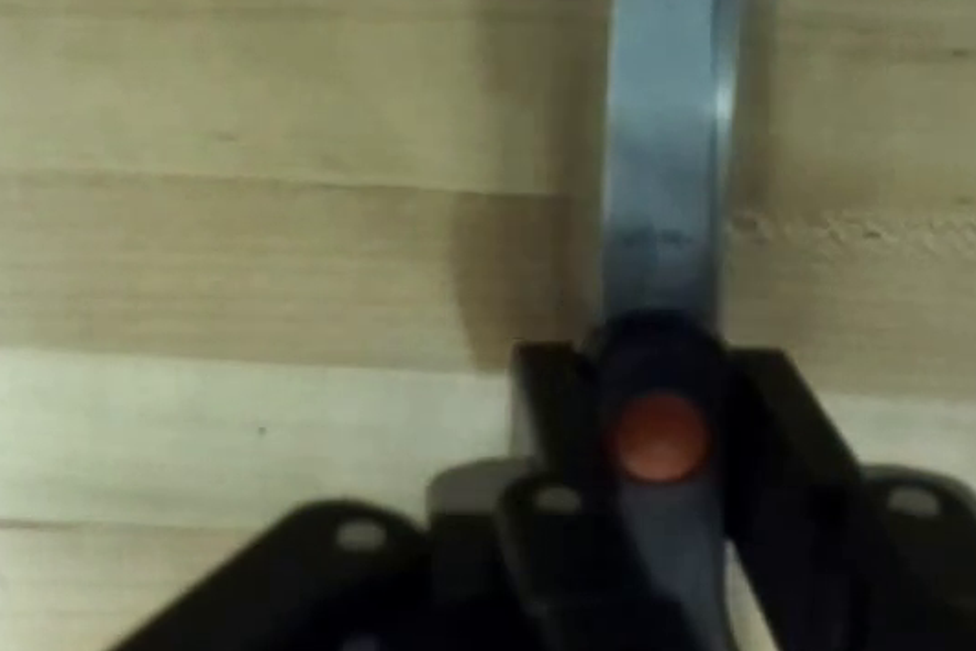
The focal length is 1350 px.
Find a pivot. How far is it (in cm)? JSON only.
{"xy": [659, 437], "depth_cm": 15.5}
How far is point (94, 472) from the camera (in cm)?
19.0
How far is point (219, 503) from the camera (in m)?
0.19
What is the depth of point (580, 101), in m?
0.17
